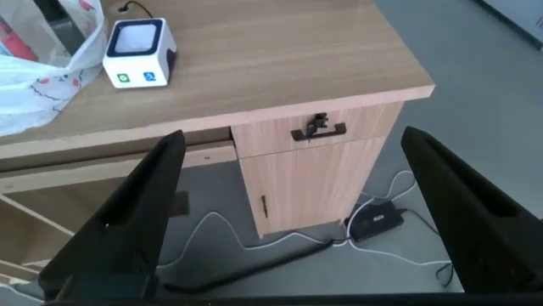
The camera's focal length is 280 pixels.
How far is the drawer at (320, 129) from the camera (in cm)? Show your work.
Real size: about 32.6 cm
Opposite edges: (235, 142), (396, 118)
Apparent size = sqrt((396 - 235)^2 + (142 - 118)^2) = 163 px
Depth = focal length * real size / apparent size = 280 * 32.6 / 163 = 56.0 cm
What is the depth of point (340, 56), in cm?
53.3
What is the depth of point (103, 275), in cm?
6.3
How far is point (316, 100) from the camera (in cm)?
46.9
